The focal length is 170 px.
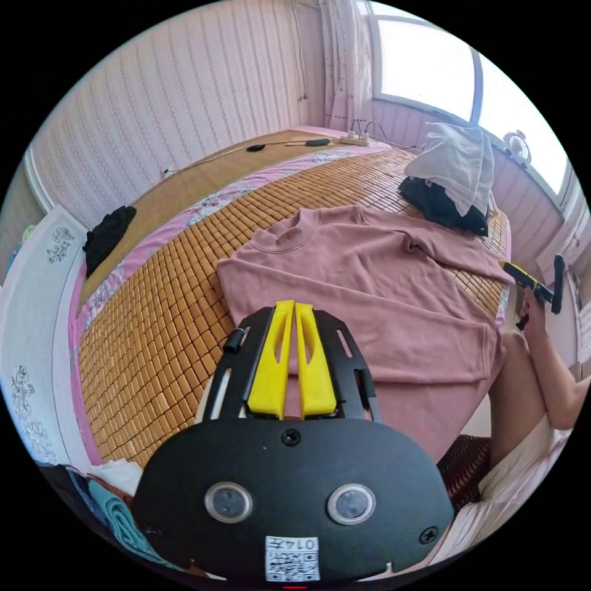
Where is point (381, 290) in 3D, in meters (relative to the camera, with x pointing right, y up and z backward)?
(0.177, 0.026, -0.343)

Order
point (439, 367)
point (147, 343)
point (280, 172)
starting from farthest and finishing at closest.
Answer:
1. point (280, 172)
2. point (147, 343)
3. point (439, 367)

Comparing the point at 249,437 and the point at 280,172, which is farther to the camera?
the point at 280,172

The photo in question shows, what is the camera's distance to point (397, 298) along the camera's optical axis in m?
0.331

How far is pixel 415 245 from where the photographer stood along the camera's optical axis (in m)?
0.369

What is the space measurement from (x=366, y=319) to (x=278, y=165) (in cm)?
86.0

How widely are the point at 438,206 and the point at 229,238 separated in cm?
68.5

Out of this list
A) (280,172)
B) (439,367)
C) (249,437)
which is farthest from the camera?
(280,172)

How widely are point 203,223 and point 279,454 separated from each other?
68.7 cm

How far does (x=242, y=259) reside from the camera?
0.394 m

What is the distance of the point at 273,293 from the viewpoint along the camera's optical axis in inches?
13.35

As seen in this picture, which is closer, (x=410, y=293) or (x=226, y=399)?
(x=226, y=399)

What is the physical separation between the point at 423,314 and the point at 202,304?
48.7 centimetres

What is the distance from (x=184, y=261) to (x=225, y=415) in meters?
0.528

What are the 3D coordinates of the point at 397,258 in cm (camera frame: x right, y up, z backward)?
(24.1, 10.7, -37.3)

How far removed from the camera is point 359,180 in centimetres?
58.5

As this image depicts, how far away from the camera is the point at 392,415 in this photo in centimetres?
23.2

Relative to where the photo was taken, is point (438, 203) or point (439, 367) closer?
point (439, 367)

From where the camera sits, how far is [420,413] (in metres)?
0.224

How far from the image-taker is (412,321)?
0.303 metres

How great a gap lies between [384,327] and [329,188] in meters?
0.531

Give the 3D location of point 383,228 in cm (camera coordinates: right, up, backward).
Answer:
(22.5, 19.5, -40.2)

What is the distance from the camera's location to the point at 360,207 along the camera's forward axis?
44.8 centimetres
